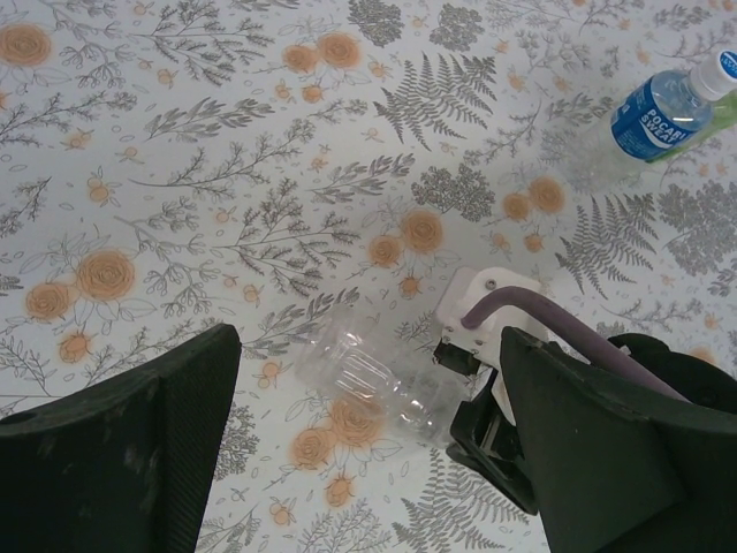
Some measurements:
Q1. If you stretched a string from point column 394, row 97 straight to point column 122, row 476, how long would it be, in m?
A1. ~0.422 m

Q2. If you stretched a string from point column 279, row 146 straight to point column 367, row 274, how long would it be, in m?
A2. ~0.137 m

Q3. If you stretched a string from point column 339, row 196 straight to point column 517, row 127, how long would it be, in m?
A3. ~0.213 m

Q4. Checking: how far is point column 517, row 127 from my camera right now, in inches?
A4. ~18.5 in

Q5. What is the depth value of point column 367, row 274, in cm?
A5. ~39.0 cm

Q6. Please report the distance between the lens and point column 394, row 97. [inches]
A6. ~17.3 in

